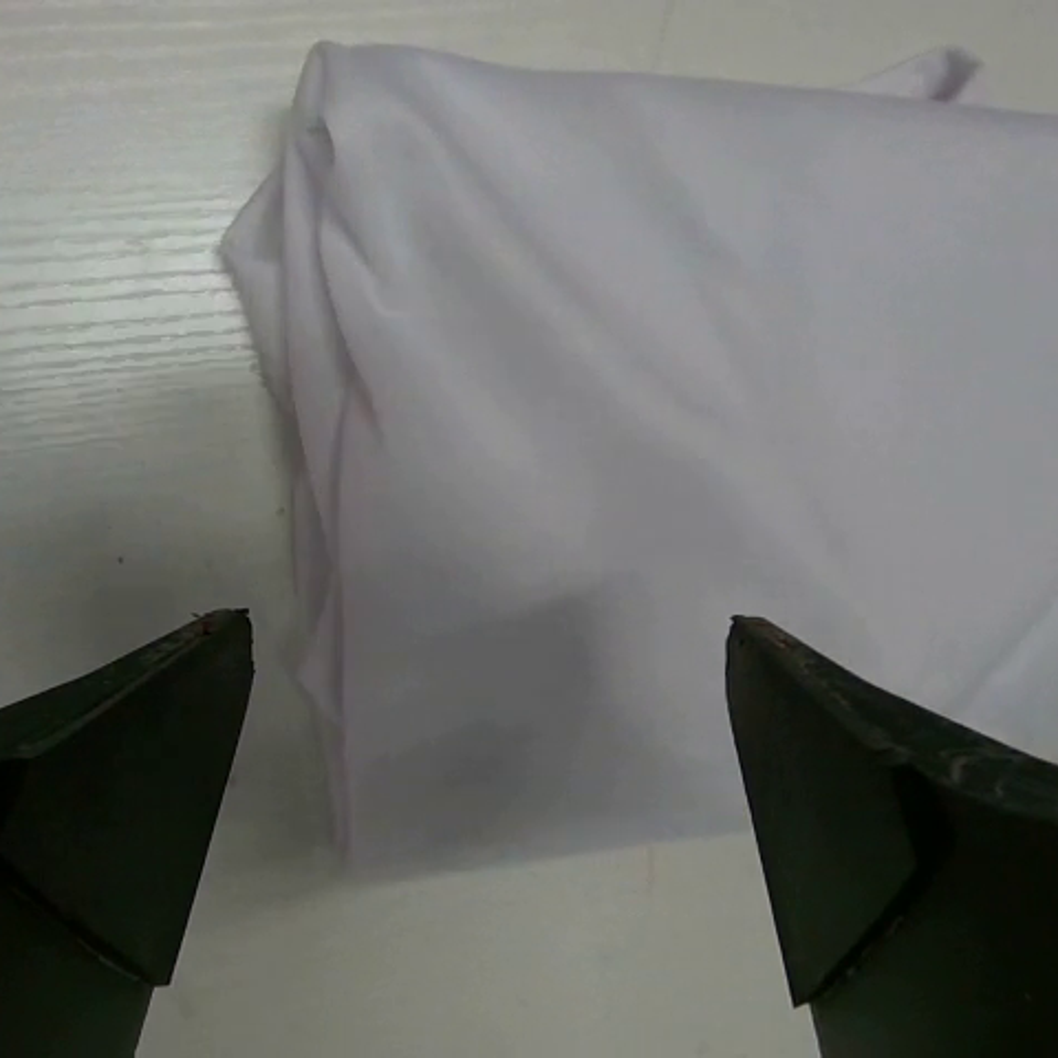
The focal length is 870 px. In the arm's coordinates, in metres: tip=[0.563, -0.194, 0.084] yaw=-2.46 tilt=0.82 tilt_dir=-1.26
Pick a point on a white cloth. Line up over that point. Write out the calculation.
White cloth: pixel (583, 474)
Spot straight below the gripper: (393, 568)
Gap right in the picture: about 0.047 m
Gap up in the picture: about 0.023 m
Picture right, in the arm's axes = (cos(yaw), sin(yaw)) = (cos(-2.46), sin(-2.46)) = (-0.777, -0.630)
Picture up, in the arm's axes = (-sin(yaw), cos(yaw)) = (0.630, -0.777)
Move = gap right * picture right + gap up * picture up = 0.047 * (-0.777, -0.630) + 0.023 * (0.630, -0.777) = (-0.022, -0.047) m
New position = tip + move = (0.563, -0.194) + (-0.022, -0.047) = (0.541, -0.241) m
Distance to move = sqrt((-0.022)^2 + (-0.047)^2) = 0.052 m
Lined up before moving (within 0.02 m)? 0.052 >= 0.02, so no
